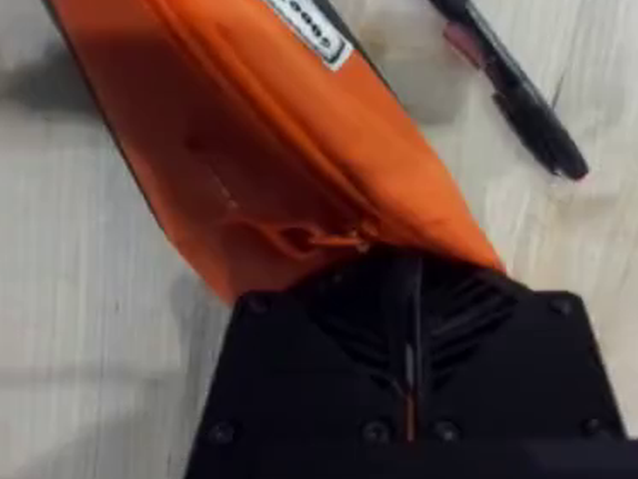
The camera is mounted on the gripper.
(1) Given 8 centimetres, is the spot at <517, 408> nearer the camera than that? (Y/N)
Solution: N
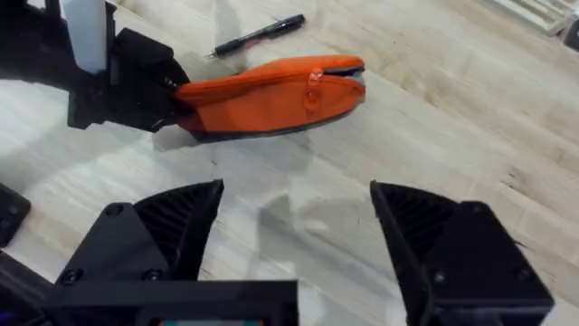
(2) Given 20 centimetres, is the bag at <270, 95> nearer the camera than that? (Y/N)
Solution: N
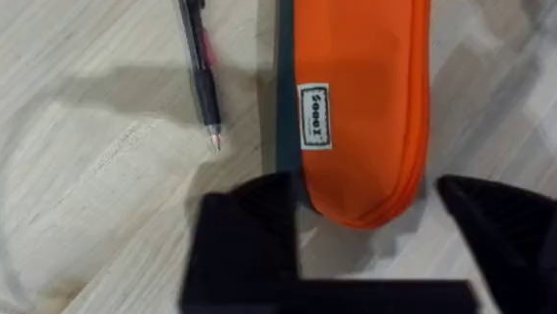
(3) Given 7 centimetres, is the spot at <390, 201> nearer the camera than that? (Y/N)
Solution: N
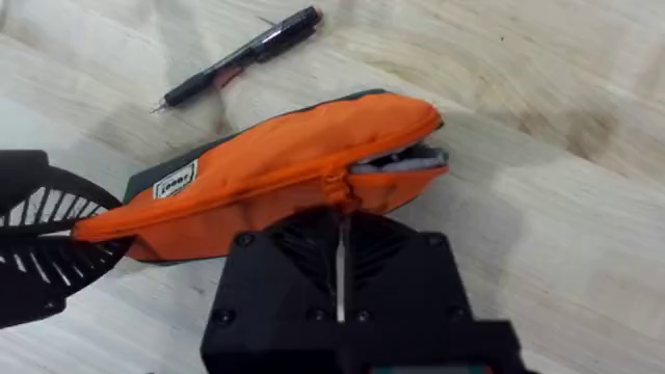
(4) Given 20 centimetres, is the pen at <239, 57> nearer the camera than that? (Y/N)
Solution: N
